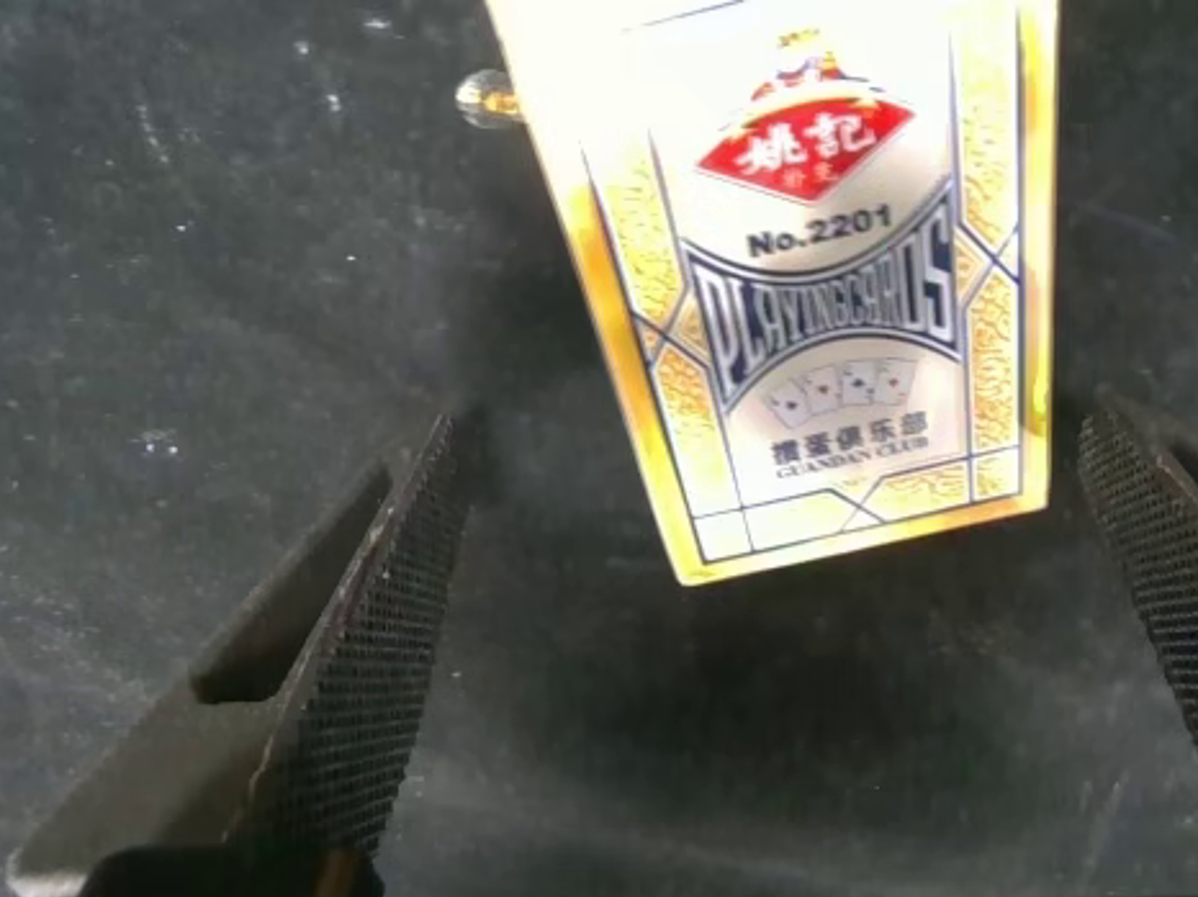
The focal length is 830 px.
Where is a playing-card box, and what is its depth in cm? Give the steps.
Pixel: (798, 258)
Endpoints: (584, 293), (1050, 293)
Size in pixels = 1050 - 584 = 466 px
Actual size ≈ 6.0 cm
Depth = focal length * actual size / size in pixels = 830 * 6.0 / 466 = 10.7 cm
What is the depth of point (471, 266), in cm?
11.8
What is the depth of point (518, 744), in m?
0.167
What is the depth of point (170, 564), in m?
0.139
